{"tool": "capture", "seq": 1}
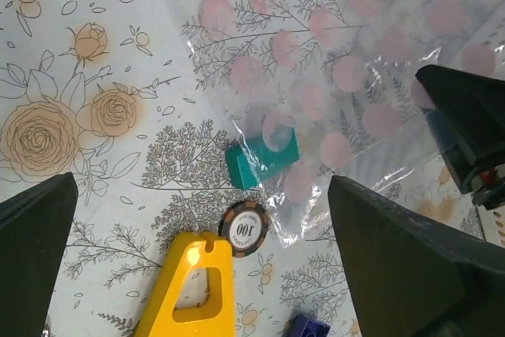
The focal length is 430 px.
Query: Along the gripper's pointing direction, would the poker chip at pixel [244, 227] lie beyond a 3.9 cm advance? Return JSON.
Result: {"answer": true}
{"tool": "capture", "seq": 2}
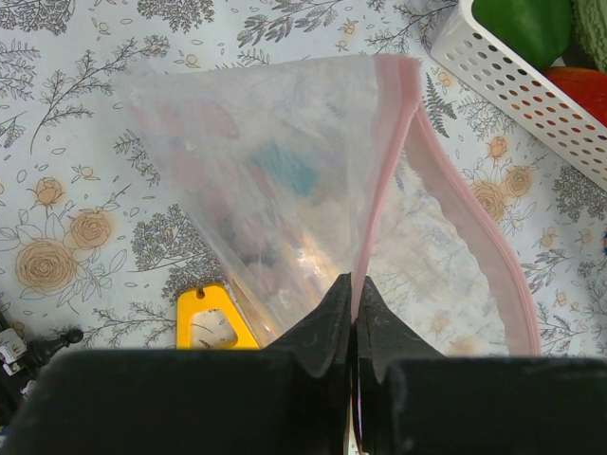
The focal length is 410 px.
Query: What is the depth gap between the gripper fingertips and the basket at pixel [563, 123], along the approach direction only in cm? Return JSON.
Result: {"answer_cm": 20.9}
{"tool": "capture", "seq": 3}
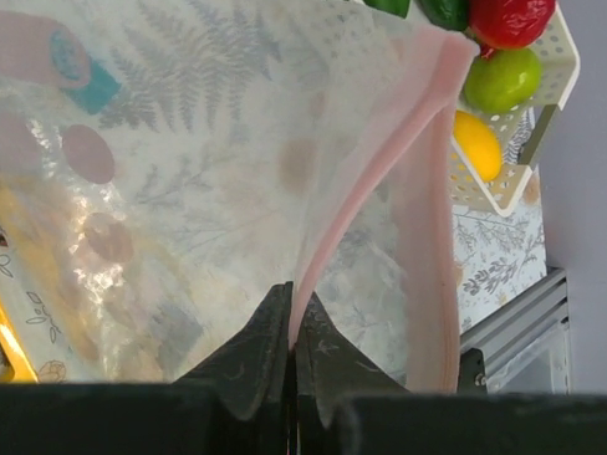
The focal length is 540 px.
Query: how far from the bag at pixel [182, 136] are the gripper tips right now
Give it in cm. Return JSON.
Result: {"answer_cm": 20.3}
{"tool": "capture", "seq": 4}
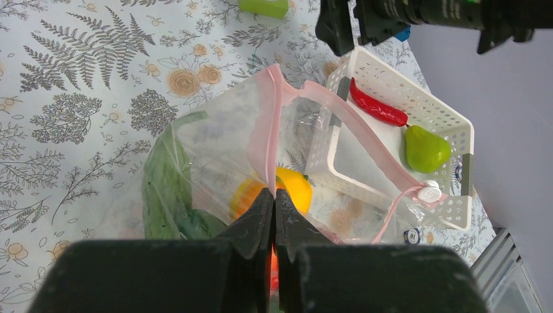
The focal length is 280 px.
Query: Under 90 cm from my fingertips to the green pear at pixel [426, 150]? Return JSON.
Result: {"answer": true}
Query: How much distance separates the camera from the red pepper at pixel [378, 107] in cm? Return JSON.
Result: {"answer_cm": 50.1}
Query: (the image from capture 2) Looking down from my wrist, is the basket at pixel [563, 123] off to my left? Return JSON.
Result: {"answer": false}
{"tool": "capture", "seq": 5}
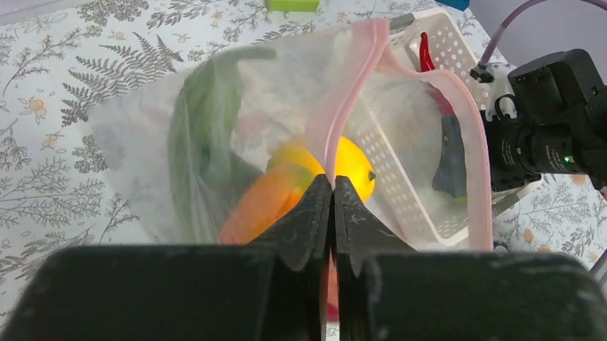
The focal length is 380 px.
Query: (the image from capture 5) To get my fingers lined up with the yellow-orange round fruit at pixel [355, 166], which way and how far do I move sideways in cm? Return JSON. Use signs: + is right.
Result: {"right_cm": 1.1}
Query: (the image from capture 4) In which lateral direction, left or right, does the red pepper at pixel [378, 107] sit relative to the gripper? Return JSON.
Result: {"answer": "right"}
